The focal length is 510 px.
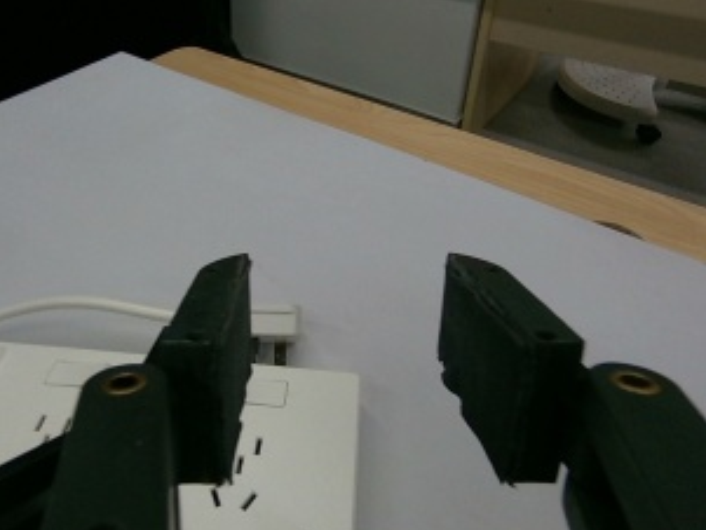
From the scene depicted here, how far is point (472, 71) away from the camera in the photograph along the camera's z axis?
1449 mm

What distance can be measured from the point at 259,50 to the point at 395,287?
1601 mm

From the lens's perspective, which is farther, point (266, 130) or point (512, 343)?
point (266, 130)

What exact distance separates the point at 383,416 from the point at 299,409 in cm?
4.8

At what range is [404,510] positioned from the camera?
0.224m

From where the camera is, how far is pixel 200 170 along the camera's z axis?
40.5 cm

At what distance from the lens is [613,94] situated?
1.645 meters

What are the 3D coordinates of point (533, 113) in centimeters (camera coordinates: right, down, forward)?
(59.5, -50.4, 175.2)

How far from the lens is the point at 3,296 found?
300 mm

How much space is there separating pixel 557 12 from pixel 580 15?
54 mm

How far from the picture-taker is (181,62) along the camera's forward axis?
605mm

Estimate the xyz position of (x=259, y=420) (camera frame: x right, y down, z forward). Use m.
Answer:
(-0.042, 0.069, 0.224)

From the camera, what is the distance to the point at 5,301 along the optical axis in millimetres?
296

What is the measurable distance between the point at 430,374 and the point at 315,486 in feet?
0.310

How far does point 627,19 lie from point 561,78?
20.62 inches

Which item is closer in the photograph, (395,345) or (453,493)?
(453,493)

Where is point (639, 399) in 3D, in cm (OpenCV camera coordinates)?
(3.6, 1.7, 6.8)

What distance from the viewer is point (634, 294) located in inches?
12.72

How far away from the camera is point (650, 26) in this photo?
123.3 centimetres

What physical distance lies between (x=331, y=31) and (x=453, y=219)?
1.367 metres

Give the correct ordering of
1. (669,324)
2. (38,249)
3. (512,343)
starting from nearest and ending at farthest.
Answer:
(512,343)
(669,324)
(38,249)

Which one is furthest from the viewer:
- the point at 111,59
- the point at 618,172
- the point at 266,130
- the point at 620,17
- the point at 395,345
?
the point at 618,172

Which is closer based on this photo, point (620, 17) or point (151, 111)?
point (151, 111)
